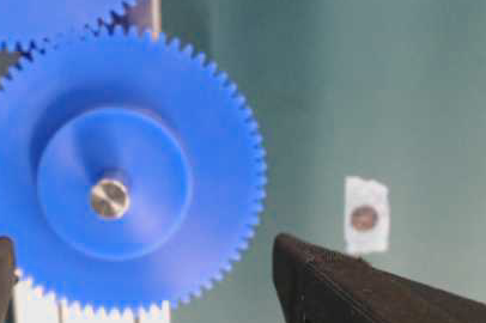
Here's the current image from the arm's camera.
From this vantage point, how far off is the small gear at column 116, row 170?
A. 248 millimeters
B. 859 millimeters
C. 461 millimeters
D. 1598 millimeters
A
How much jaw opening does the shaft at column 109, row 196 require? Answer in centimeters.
1.2 centimeters
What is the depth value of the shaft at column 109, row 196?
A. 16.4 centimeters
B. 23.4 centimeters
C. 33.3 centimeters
B
